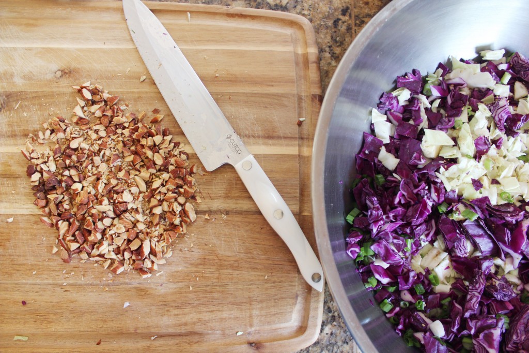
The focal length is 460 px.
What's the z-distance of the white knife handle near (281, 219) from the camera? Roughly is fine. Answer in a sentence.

The camera sees the white knife handle near (281, 219) at a depth of 17 in.

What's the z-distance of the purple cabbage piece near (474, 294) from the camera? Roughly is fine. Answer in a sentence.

The camera sees the purple cabbage piece near (474, 294) at a depth of 15 in.

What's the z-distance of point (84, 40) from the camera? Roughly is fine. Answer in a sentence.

The camera sees point (84, 40) at a depth of 18 in.

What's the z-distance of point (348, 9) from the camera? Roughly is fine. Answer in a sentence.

The camera sees point (348, 9) at a depth of 20 in.

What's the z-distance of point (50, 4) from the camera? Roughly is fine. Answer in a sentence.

The camera sees point (50, 4) at a depth of 18 in.

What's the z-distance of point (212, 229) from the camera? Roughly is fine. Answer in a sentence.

The camera sees point (212, 229) at a depth of 17 in.

